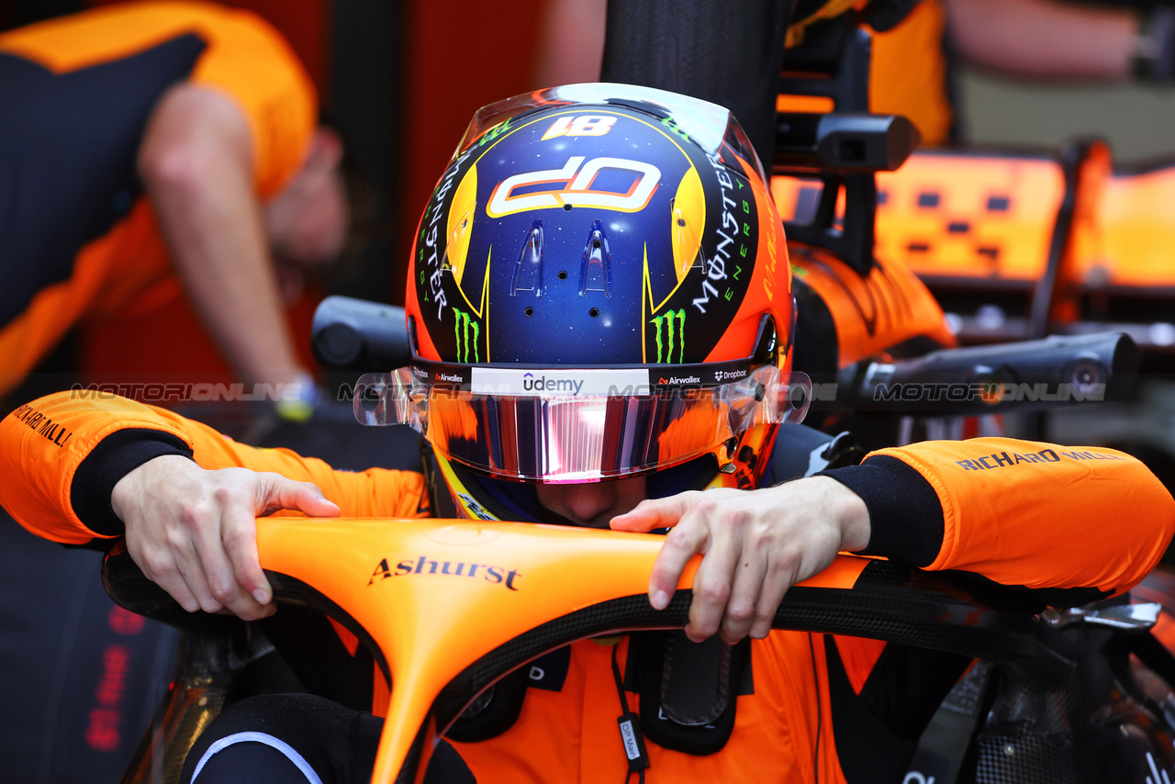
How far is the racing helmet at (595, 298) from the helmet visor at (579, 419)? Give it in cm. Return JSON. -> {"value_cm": 8.0}
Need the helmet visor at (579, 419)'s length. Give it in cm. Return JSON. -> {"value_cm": 27.4}
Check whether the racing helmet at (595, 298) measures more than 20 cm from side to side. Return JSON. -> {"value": true}
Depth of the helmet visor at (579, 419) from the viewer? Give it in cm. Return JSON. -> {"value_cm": 104.6}
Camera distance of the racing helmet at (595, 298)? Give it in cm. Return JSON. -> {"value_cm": 107.6}
